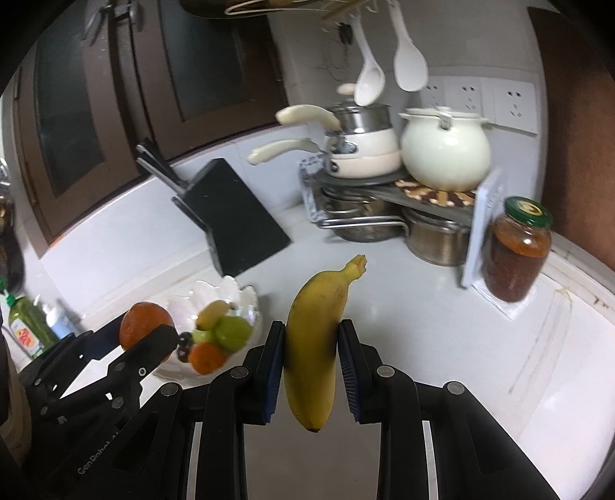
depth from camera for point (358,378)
Approximately 3.0in
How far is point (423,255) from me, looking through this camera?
Approximately 15.6in
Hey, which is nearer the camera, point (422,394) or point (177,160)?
Point (422,394)
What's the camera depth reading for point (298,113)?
Approximately 10.9in
